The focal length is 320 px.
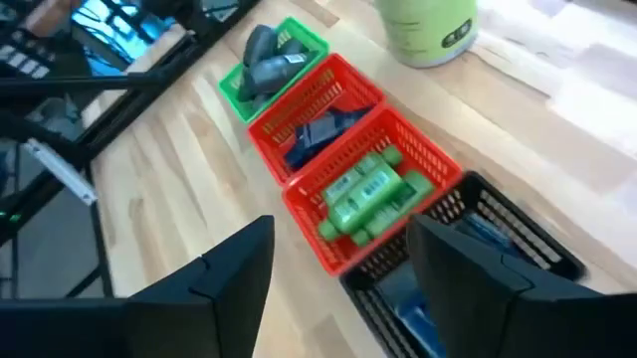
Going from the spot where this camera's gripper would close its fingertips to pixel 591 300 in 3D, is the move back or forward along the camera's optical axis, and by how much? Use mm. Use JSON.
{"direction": "back", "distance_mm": 58}

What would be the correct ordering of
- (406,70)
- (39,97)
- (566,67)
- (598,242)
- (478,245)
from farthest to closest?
(39,97) → (406,70) → (566,67) → (598,242) → (478,245)

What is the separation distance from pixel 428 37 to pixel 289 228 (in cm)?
27.4

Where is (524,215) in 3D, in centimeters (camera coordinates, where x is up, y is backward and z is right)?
(-3.0, -25.5, 16.4)

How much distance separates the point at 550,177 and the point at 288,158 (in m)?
0.277

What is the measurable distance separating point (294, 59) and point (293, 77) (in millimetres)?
25

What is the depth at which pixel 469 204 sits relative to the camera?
31.3cm

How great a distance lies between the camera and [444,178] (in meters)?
0.322

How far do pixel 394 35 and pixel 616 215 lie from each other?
11.00 inches

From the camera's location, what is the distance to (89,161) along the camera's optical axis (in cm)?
66.8

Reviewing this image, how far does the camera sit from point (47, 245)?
2.026 feet

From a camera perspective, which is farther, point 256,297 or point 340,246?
point 340,246

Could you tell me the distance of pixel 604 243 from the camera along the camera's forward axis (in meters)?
0.267

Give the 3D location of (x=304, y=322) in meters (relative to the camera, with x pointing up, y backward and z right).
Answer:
(-0.156, -0.349, -0.014)

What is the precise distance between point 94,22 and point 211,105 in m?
1.330

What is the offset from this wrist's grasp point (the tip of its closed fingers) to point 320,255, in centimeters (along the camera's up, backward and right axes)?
(-5.4, -19.5, -0.7)

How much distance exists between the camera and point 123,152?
63.2 centimetres

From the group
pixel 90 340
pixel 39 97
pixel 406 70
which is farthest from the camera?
pixel 39 97

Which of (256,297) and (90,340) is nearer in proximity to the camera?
(90,340)

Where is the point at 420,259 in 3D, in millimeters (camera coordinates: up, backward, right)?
(-28, -111, 36)

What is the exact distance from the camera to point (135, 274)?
0.485 metres

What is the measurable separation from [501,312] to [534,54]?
1.272 feet

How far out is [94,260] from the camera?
538 millimetres

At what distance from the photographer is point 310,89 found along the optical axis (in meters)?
0.423

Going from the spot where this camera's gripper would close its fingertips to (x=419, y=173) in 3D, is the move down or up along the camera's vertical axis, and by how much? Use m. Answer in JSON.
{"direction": "up", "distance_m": 0.023}

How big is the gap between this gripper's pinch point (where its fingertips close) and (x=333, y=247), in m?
0.240

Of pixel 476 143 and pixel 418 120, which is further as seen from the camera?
pixel 418 120
